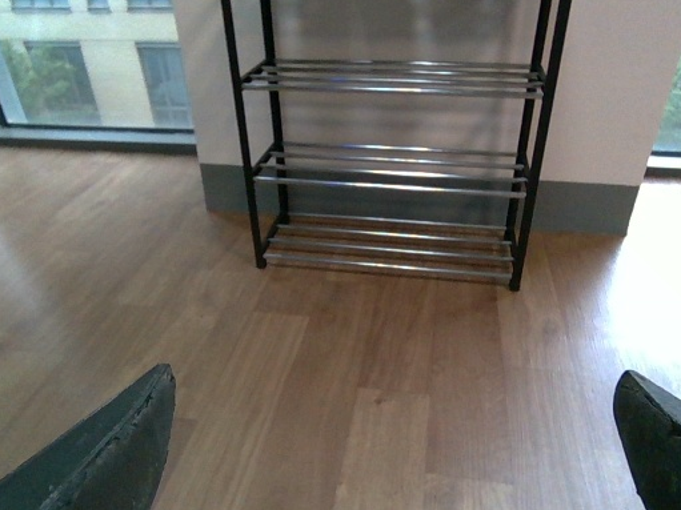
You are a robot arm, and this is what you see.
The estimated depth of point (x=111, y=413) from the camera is 81 millimetres.
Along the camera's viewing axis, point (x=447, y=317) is 935 millimetres out.
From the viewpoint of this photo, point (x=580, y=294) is 990 millimetres away.
